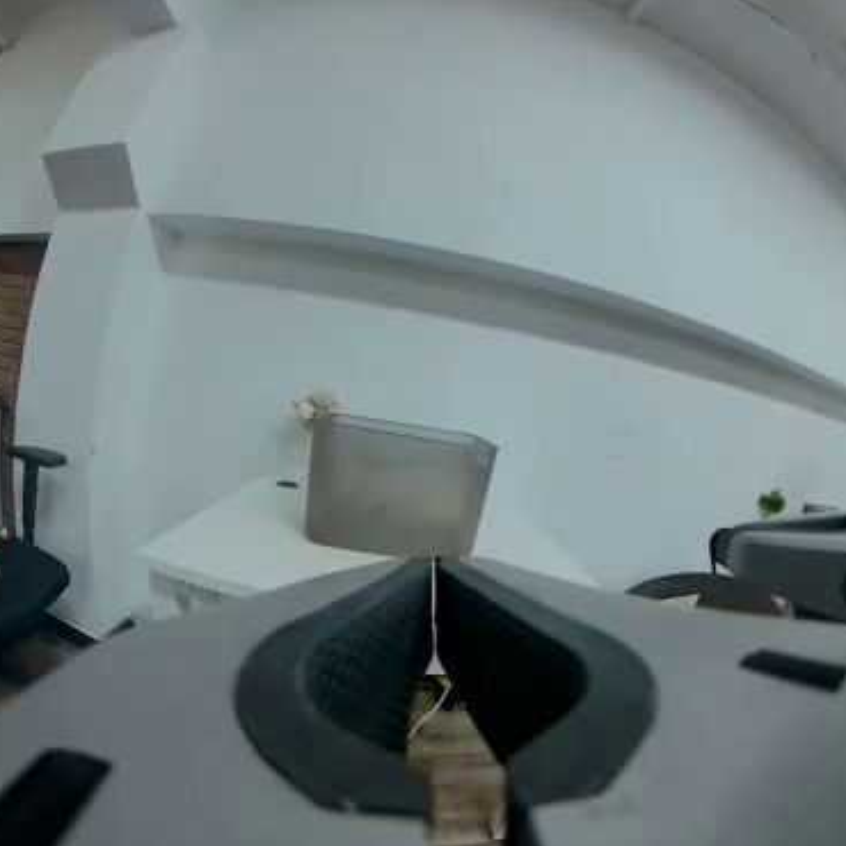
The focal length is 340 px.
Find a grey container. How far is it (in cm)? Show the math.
Position in the image: (389, 490)
Endpoints: (309, 476), (483, 503)
Size in the image = sqrt((483 - 309)**2 + (503 - 476)**2) = 176 px
Physical size ~ 33.1 cm
Distance = focal length * physical size / size in the image = 340 * 33.1 / 176 = 63.9 cm
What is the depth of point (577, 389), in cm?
109.4
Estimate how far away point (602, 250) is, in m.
0.958
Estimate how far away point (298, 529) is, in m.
0.650
